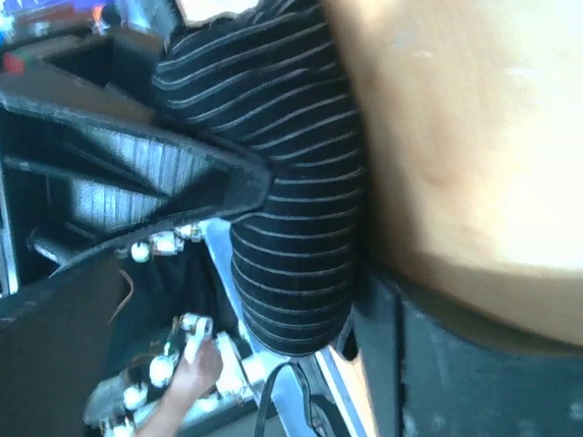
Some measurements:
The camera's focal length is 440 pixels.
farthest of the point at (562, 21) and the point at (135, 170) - the point at (135, 170)
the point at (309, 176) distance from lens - 4 inches
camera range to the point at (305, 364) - 13 inches
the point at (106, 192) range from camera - 5 inches
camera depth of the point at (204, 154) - 4 inches
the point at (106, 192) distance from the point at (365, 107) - 3 inches
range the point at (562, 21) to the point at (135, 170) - 4 inches
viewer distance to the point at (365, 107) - 5 inches
